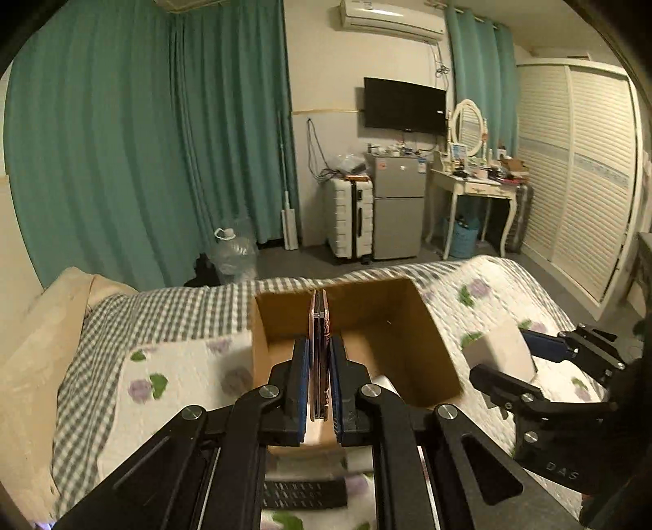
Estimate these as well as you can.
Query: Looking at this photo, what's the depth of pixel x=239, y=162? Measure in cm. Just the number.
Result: 185.2
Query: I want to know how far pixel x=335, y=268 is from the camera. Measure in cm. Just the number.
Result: 192.4
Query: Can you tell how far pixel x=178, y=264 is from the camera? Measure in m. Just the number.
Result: 1.639
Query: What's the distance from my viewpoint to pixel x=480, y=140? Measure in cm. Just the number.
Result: 163.3
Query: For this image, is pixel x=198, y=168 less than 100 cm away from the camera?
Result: No.
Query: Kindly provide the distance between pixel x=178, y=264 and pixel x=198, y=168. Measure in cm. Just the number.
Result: 84.8
